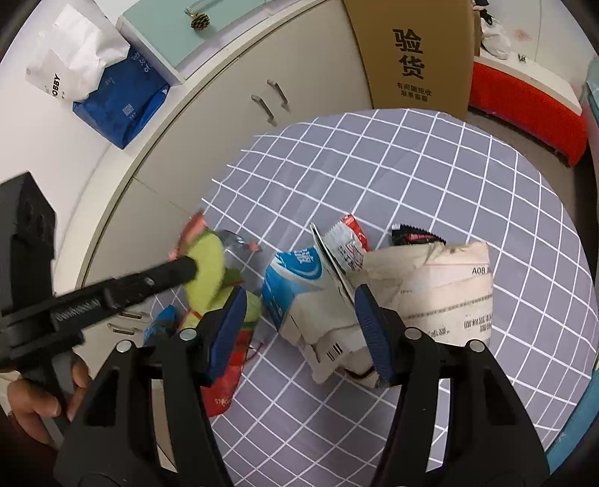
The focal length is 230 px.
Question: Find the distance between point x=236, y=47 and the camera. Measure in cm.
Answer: about 43.8 centimeters

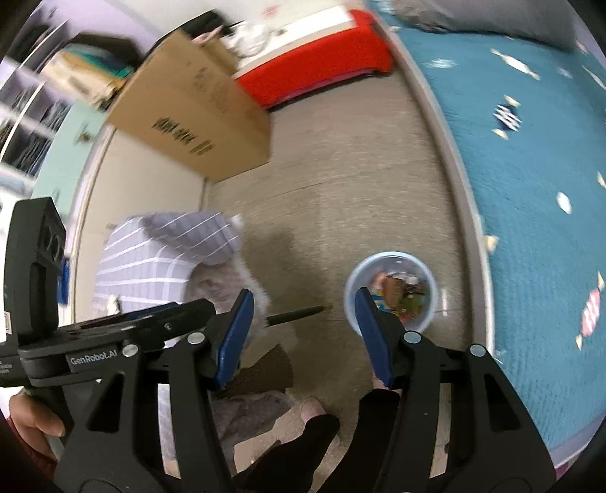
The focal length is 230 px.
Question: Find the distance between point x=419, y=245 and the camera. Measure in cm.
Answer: about 80.6 centimeters

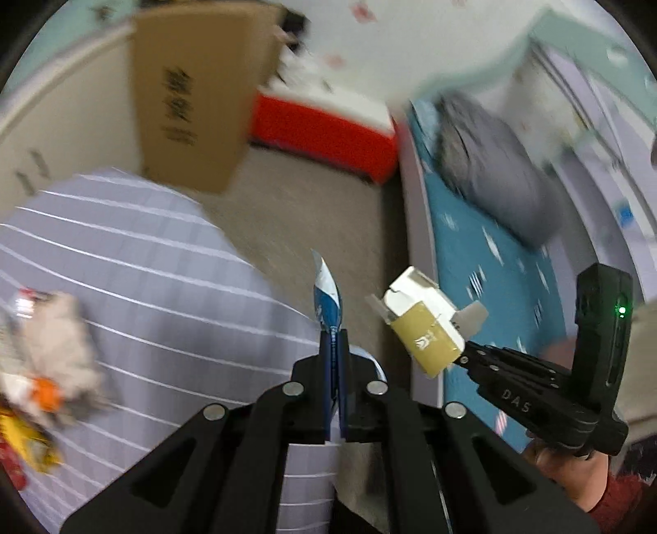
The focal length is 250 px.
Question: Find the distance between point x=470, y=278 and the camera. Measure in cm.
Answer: about 80.2 centimeters

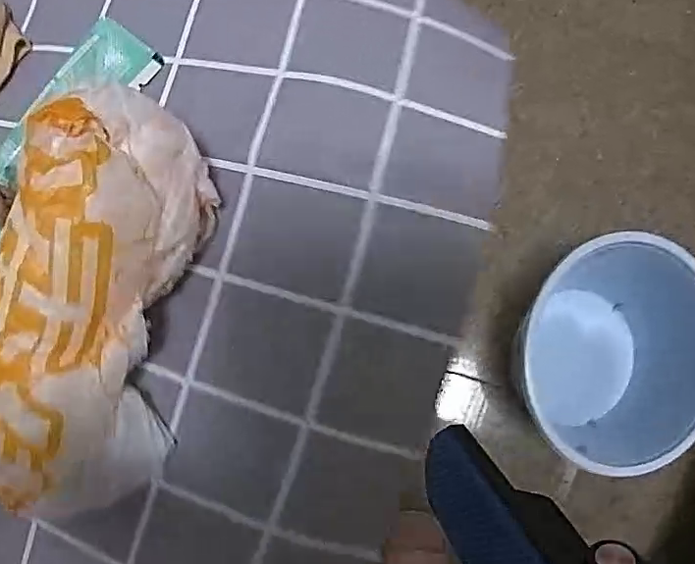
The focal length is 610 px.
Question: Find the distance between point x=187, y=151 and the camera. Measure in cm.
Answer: about 16.3 centimeters

